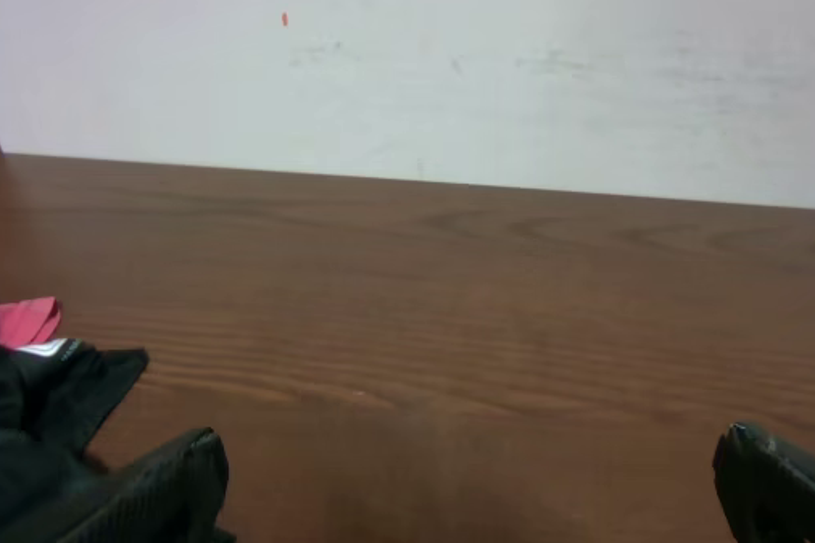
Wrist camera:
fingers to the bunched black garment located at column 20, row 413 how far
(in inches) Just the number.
12.0
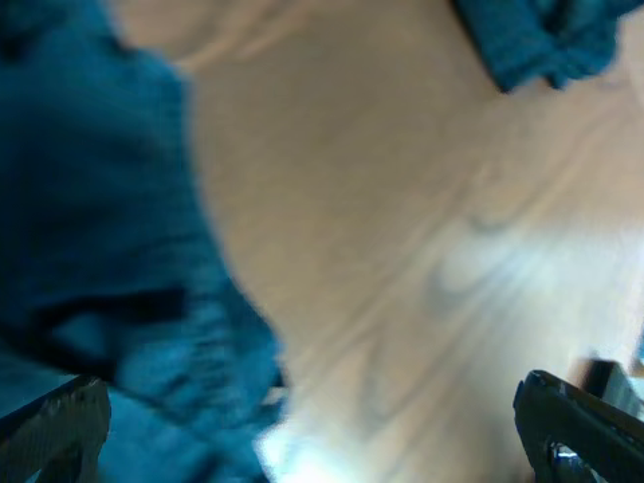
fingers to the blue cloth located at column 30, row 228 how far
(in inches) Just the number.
4.7
